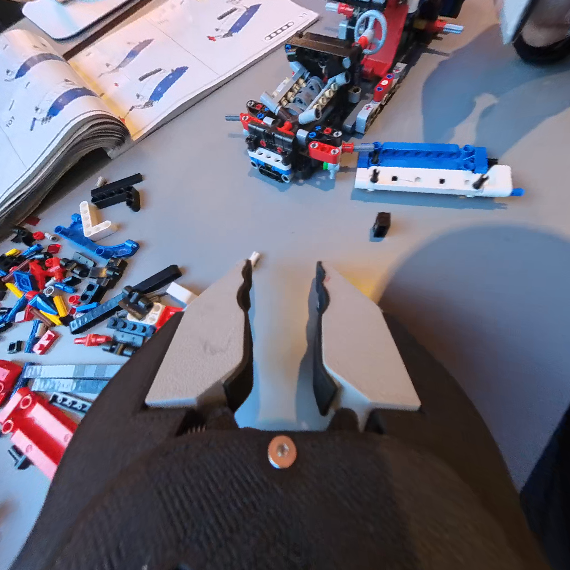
Question: What's the depth of the spot at pixel (393, 161) in this frame?
Answer: 18.2 cm

Question: What's the depth of the part-built car chassis seen at (308, 108) in this frame?
Answer: 17.1 cm

Question: What's the depth of the open instruction booklet seen at (123, 77) in this frame?
Answer: 26.7 cm

